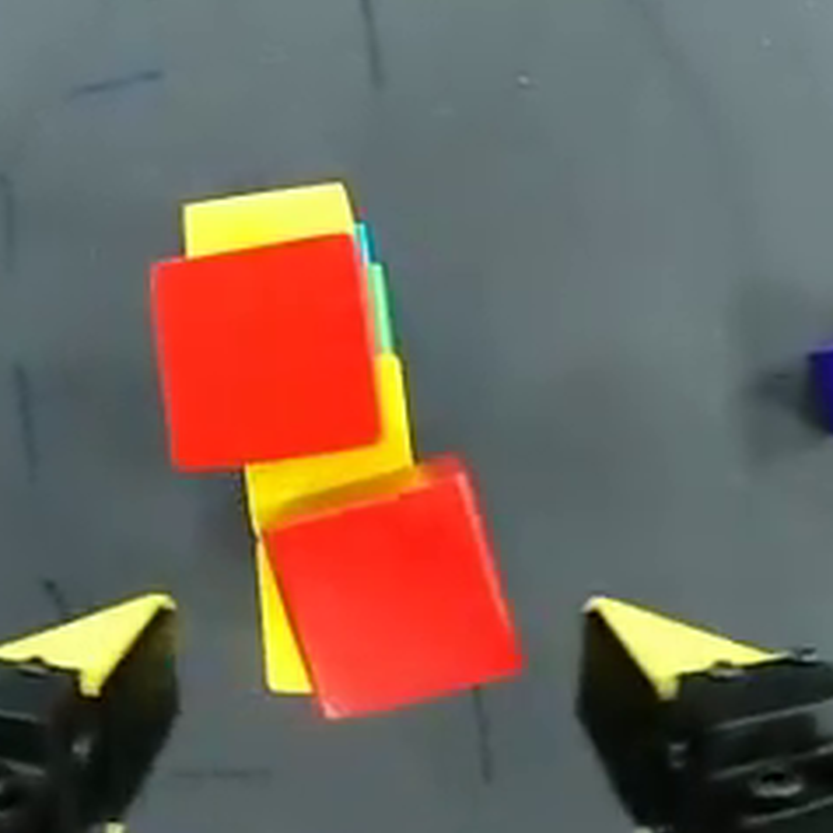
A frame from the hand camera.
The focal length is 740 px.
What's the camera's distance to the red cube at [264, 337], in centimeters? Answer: The camera is 10 centimeters from the red cube at [264, 337].
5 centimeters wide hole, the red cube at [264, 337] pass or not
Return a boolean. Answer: true
